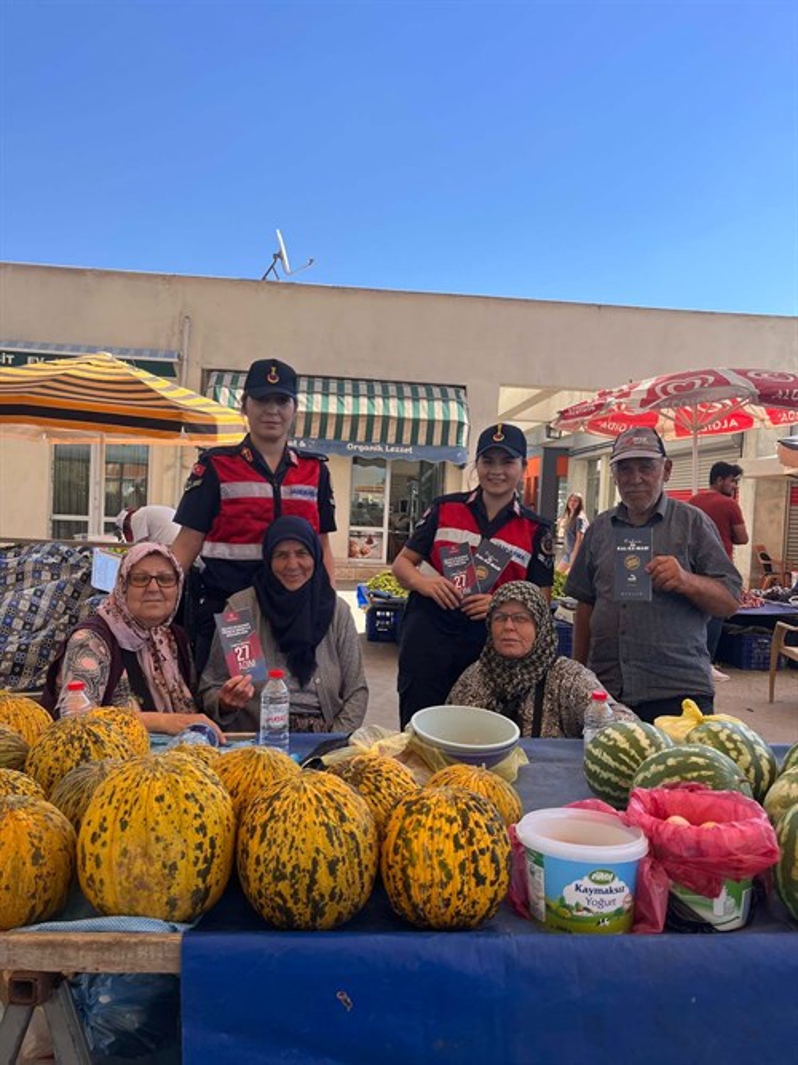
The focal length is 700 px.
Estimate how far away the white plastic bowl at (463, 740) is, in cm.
224.0
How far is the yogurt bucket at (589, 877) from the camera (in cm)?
136.1
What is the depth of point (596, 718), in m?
2.490
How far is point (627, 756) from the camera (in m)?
1.902
